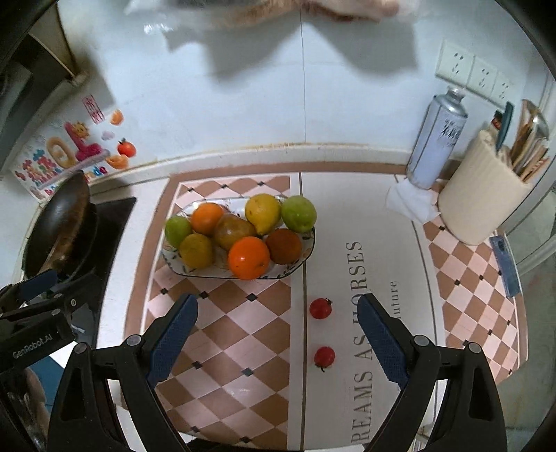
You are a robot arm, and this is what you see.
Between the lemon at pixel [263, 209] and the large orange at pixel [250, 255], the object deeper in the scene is the lemon.
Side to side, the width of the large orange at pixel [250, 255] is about 5.9 cm.
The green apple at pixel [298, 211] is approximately 5.3 cm in width.
